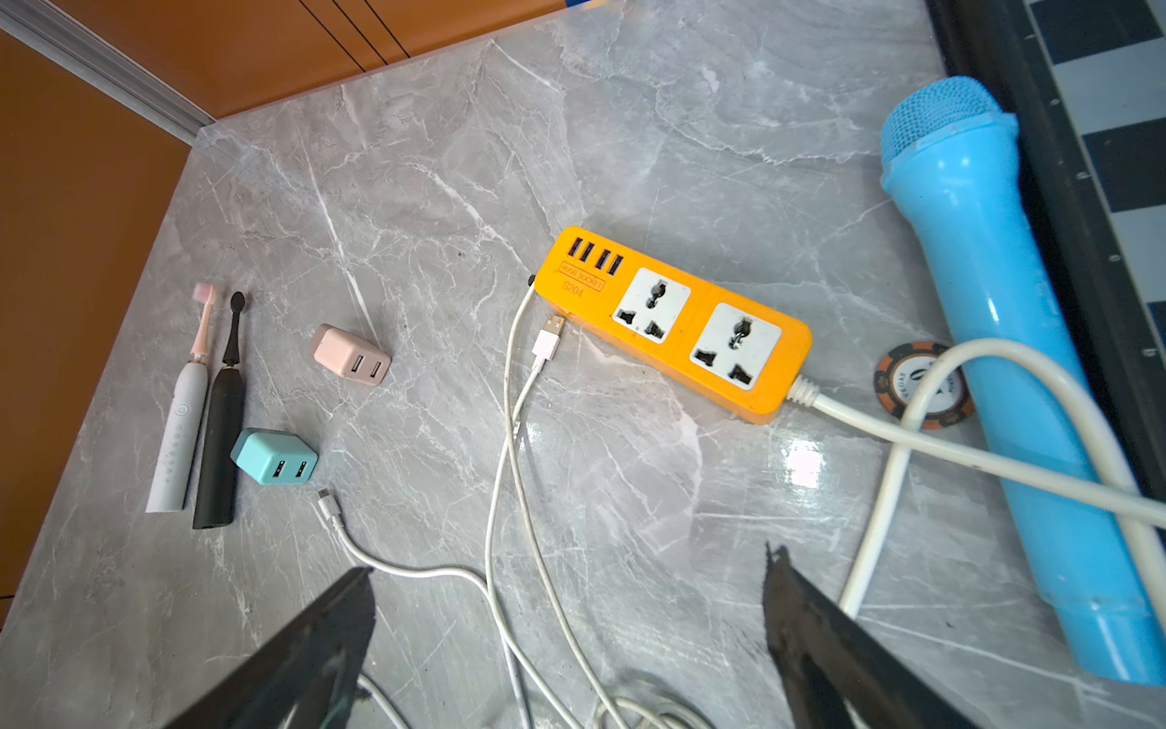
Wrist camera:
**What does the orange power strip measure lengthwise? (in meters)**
0.158

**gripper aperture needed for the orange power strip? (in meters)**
0.052

